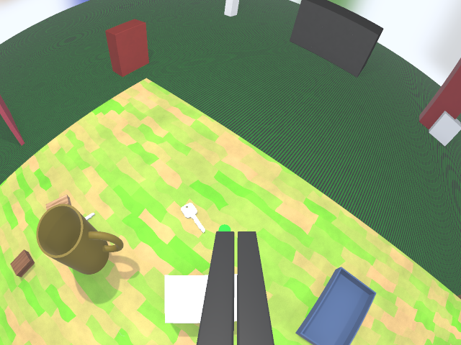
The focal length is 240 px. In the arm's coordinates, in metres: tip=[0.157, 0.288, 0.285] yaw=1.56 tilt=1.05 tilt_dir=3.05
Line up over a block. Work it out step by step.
Block: at (59, 200)
Where the gripper would land, going straight down: (209, 299)
Error right in the picture ≈ -0.259 m
Error up in the picture ≈ 0.123 m
Picture right, in the arm's axes = (cos(yaw), sin(yaw)) = (cos(1.56), sin(1.56)) = (0.011, 1.000)
Picture up, in the arm's axes = (-sin(yaw), cos(yaw)) = (-1.000, 0.011)
Move = error right × picture right + error up × picture up = -0.259 × (0.011, 1.000) + 0.123 × (-1.000, 0.011) = (-0.126, -0.258) m
Goal = tip + move = (0.157, 0.288) + (-0.126, -0.258) = (0.031, 0.030) m
Distance to move = √((-0.126)² + (-0.258)²) = 0.287 m
Lined up to begin with (within 0.02 m)? 0.287 ≥ 0.02, so no
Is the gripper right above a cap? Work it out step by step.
Cap: at (224, 228)
Where the gripper would land, going straight down: (209, 299)
Error right in the picture ≈ 0.018 m
Error up in the picture ≈ 0.107 m
Picture right, in the arm's axes = (cos(yaw), sin(yaw)) = (cos(1.56), sin(1.56)) = (0.011, 1.000)
Picture up, in the arm's axes = (-sin(yaw), cos(yaw)) = (-1.000, 0.011)
Move = error right × picture right + error up × picture up = 0.018 × (0.011, 1.000) + 0.107 × (-1.000, 0.011) = (-0.107, 0.019) m
Goal = tip + move = (0.157, 0.288) + (-0.107, 0.019) = (0.050, 0.307) m
Distance to move = √((-0.107)² + 0.019²) = 0.109 m
Lined up (within 0.02 m)? 0.109 ≥ 0.02, so no
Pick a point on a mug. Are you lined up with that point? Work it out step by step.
Mug: at (65, 234)
Where the gripper would land, going straight down: (209, 299)
Error right in the picture ≈ -0.215 m
Error up in the picture ≈ 0.063 m
Picture right, in the arm's axes = (cos(yaw), sin(yaw)) = (cos(1.56), sin(1.56)) = (0.011, 1.000)
Picture up, in the arm's axes = (-sin(yaw), cos(yaw)) = (-1.000, 0.011)
Move = error right × picture right + error up × picture up = -0.215 × (0.011, 1.000) + 0.063 × (-1.000, 0.011) = (-0.065, -0.214) m
Goal = tip + move = (0.157, 0.288) + (-0.065, -0.214) = (0.092, 0.074) m
Distance to move = √((-0.065)² + (-0.214)²) = 0.224 m
Lined up (within 0.02 m)? 0.224 ≥ 0.02, so no
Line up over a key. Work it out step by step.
Key: at (191, 214)
Where the gripper would land, going straight down: (209, 299)
Error right in the picture ≈ -0.031 m
Error up in the picture ≈ 0.131 m
Picture right, in the arm's axes = (cos(yaw), sin(yaw)) = (cos(1.56), sin(1.56)) = (0.011, 1.000)
Picture up, in the arm's axes = (-sin(yaw), cos(yaw)) = (-1.000, 0.011)
Move = error right × picture right + error up × picture up = -0.031 × (0.011, 1.000) + 0.131 × (-1.000, 0.011) = (-0.131, -0.030) m
Goal = tip + move = (0.157, 0.288) + (-0.131, -0.030) = (0.026, 0.258) m
Distance to move = √((-0.131)² + (-0.030)²) = 0.134 m
Lined up to begin with (within 0.02 m)? 0.134 ≥ 0.02, so no
